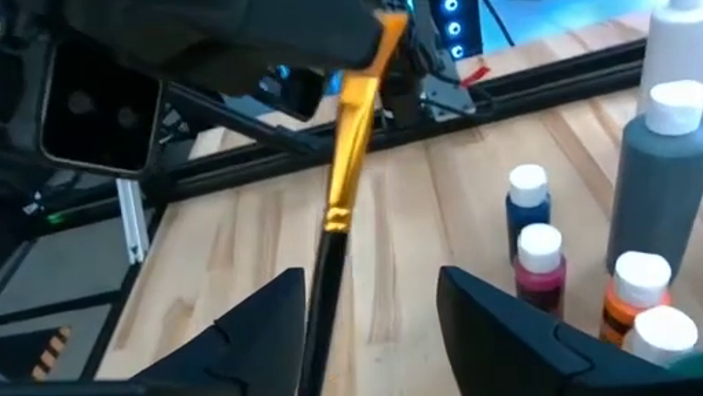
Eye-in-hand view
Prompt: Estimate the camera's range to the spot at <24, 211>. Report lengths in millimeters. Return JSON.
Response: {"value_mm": 660}

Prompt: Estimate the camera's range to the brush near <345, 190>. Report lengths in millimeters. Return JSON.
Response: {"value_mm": 110}

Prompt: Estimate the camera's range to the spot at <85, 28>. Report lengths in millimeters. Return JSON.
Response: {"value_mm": 113}

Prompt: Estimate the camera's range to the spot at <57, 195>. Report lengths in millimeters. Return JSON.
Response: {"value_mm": 696}

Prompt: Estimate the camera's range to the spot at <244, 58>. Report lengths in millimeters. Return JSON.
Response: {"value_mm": 140}

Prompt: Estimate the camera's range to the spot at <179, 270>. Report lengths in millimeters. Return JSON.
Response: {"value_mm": 526}

